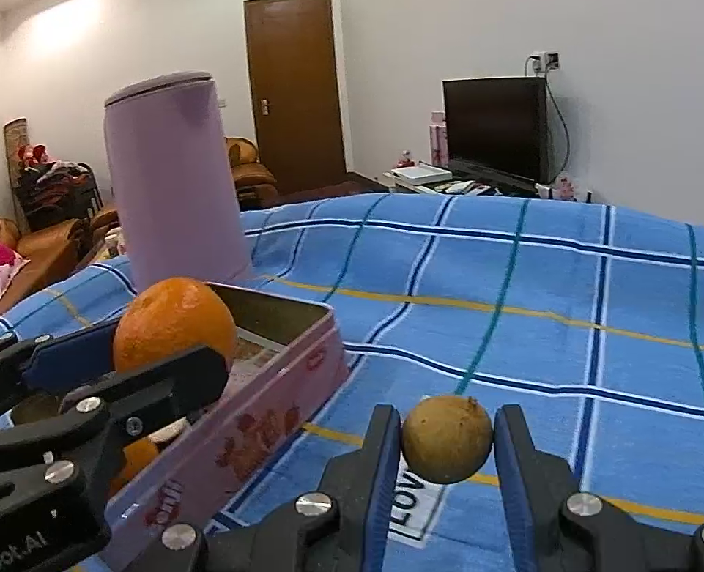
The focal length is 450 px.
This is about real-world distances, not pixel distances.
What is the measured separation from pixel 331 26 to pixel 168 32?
65.43 inches

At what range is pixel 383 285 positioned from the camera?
0.398 metres

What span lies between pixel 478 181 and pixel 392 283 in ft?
6.080

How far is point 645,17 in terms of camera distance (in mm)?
1070

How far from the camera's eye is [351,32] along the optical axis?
380.2 cm

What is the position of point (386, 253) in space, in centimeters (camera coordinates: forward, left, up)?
(41.6, -3.2, 3.0)

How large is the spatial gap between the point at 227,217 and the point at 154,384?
0.358 m

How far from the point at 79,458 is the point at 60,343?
0.247ft

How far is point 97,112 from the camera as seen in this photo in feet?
11.982

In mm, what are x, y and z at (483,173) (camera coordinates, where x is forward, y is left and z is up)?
(2036, -614, 541)

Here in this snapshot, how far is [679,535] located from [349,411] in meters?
0.216

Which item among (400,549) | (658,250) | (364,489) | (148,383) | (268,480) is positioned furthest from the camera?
(658,250)

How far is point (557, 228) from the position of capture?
35.9cm

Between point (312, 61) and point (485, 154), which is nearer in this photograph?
point (485, 154)

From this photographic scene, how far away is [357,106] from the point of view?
401.9 centimetres

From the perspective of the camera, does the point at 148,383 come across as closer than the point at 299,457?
Yes

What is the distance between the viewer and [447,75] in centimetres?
239.5

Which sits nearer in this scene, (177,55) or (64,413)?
(64,413)

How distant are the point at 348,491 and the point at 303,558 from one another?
0.068ft

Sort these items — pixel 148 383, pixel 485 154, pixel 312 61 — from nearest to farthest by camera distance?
pixel 148 383 < pixel 485 154 < pixel 312 61

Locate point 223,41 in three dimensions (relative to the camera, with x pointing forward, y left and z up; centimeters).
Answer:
(383.8, 137.1, 236.5)

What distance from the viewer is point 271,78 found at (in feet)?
13.508

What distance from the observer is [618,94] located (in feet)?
4.254
